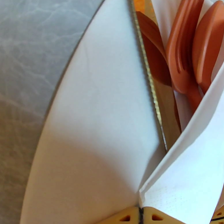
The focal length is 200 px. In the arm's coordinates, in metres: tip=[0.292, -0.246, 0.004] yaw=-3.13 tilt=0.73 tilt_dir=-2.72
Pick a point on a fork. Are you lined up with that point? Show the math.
Fork: pixel (182, 48)
Going straight down, the gripper lands at: (124, 204)
Gap right in the picture ≈ 0.020 m
Gap up in the picture ≈ 0.076 m
Picture right, in the arm's axes = (cos(yaw), sin(yaw)) = (cos(-3.13), sin(-3.13)) = (-1.000, -0.012)
Picture up, in the arm's axes = (-sin(yaw), cos(yaw)) = (0.012, -1.000)
Move = gap right · picture right + gap up · picture up = 0.020 · (-1.000, -0.012) + 0.076 · (0.012, -1.000) = (-0.019, -0.076) m
New position = tip + move = (0.292, -0.246) + (-0.019, -0.076) = (0.273, -0.322) m
Distance to move = √((-0.019)² + (-0.076)²) = 0.078 m
Lined up (within 0.02 m)? 0.078 ≥ 0.02, so no
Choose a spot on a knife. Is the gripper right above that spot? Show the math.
Knife: pixel (151, 76)
Going straight down, the gripper lands at: (124, 204)
Gap right in the picture ≈ 0.007 m
Gap up in the picture ≈ 0.063 m
Picture right, in the arm's axes = (cos(yaw), sin(yaw)) = (cos(-3.13), sin(-3.13)) = (-1.000, -0.012)
Picture up, in the arm's axes = (-sin(yaw), cos(yaw)) = (0.012, -1.000)
Move = gap right · picture right + gap up · picture up = 0.007 · (-1.000, -0.012) + 0.063 · (0.012, -1.000) = (-0.006, -0.063) m
New position = tip + move = (0.292, -0.246) + (-0.006, -0.063) = (0.286, -0.309) m
Distance to move = √((-0.006)² + (-0.063)²) = 0.063 m
Lined up (within 0.02 m)? 0.063 ≥ 0.02, so no
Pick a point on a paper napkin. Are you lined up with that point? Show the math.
Paper napkin: pixel (98, 105)
Going straight down, the gripper lands at: (124, 204)
Gap right in the picture ≈ -0.014 m
Gap up in the picture ≈ 0.052 m
Picture right, in the arm's axes = (cos(yaw), sin(yaw)) = (cos(-3.13), sin(-3.13)) = (-1.000, -0.012)
Picture up, in the arm's axes = (-sin(yaw), cos(yaw)) = (0.012, -1.000)
Move = gap right · picture right + gap up · picture up = -0.014 · (-1.000, -0.012) + 0.052 · (0.012, -1.000) = (0.015, -0.052) m
New position = tip + move = (0.292, -0.246) + (0.015, -0.052) = (0.307, -0.298) m
Distance to move = √(0.015² + (-0.052)²) = 0.054 m
Lined up (within 0.02 m)? 0.054 ≥ 0.02, so no
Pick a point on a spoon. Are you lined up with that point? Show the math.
Spoon: pixel (210, 41)
Going straight down, the gripper lands at: (124, 204)
Gap right in the picture ≈ 0.026 m
Gap up in the picture ≈ 0.080 m
Picture right, in the arm's axes = (cos(yaw), sin(yaw)) = (cos(-3.13), sin(-3.13)) = (-1.000, -0.012)
Picture up, in the arm's axes = (-sin(yaw), cos(yaw)) = (0.012, -1.000)
Move = gap right · picture right + gap up · picture up = 0.026 · (-1.000, -0.012) + 0.080 · (0.012, -1.000) = (-0.025, -0.080) m
New position = tip + move = (0.292, -0.246) + (-0.025, -0.080) = (0.267, -0.326) m
Distance to move = √((-0.025)² + (-0.080)²) = 0.084 m
Lined up (within 0.02 m)? 0.084 ≥ 0.02, so no
